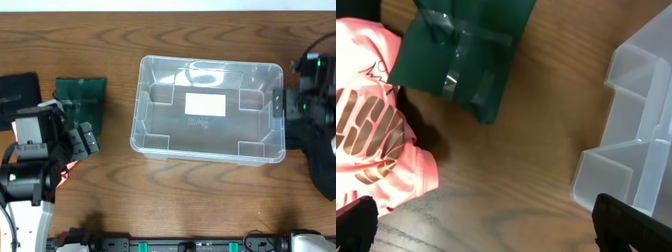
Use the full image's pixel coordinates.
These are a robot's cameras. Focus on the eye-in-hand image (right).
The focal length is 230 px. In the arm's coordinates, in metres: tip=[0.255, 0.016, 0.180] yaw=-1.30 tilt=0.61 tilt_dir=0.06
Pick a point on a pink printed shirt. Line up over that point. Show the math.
Pink printed shirt: at (353, 133)
Going straight down, the gripper lands at: (457, 174)
Error right in the picture ≈ -0.104 m
Error up in the picture ≈ 0.043 m
Picture right, in the arm's axes = (cos(yaw), sin(yaw)) = (cos(-1.30), sin(-1.30)) = (0.267, -0.964)
Picture up, in the arm's axes = (-sin(yaw), cos(yaw)) = (0.964, 0.267)
Move = error right × picture right + error up × picture up = -0.104 × (0.267, -0.964) + 0.043 × (0.964, 0.267) = (0.014, 0.112) m
Target = tip + move = (0.255, 0.016) + (0.014, 0.112) = (0.269, 0.128) m
Distance to move = √(0.014² + 0.112²) = 0.113 m
Lined up to begin with (within 0.02 m)? 0.113 ≥ 0.02, so no
